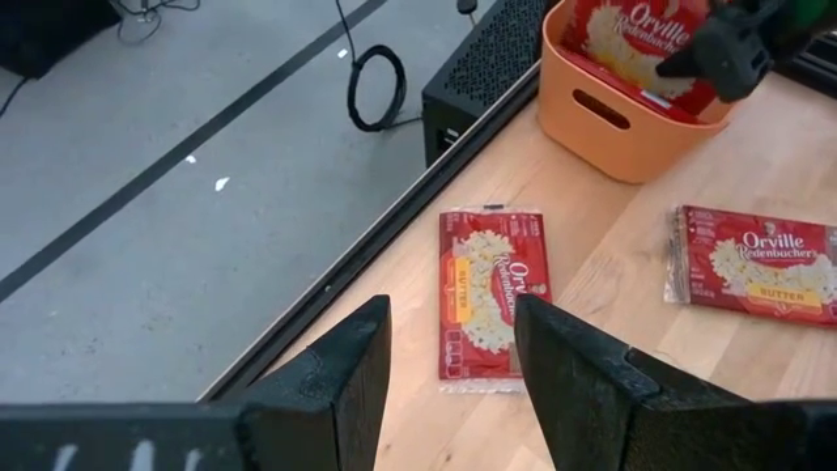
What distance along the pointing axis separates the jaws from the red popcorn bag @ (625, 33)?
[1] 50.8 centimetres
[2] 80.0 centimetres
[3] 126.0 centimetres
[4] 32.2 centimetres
4
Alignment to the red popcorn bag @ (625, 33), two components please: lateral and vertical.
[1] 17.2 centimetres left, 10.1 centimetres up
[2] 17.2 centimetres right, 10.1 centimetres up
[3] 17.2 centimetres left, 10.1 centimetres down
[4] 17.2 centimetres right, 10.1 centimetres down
2
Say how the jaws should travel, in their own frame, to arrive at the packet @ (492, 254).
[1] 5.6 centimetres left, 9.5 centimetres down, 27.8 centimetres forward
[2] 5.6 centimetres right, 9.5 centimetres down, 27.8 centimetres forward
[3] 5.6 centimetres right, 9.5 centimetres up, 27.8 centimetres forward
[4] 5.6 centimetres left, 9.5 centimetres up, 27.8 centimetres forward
2
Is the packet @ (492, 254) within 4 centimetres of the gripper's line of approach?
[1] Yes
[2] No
2
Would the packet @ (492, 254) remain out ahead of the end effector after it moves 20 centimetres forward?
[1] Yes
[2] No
1
